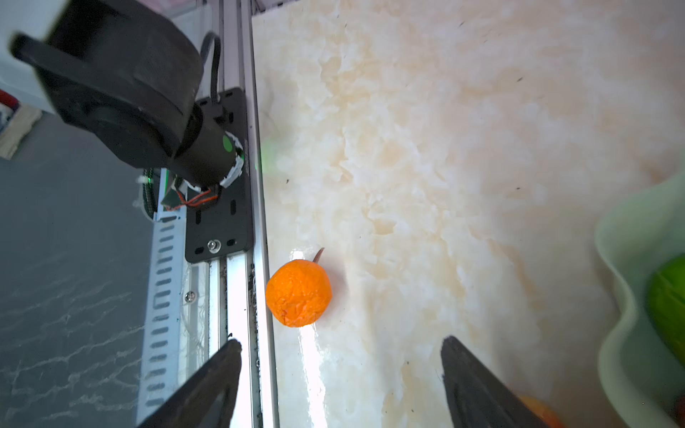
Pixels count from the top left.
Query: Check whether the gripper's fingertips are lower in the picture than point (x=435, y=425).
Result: No
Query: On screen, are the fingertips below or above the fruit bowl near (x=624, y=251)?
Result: Below
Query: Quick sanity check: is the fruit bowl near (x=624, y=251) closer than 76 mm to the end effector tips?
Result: No
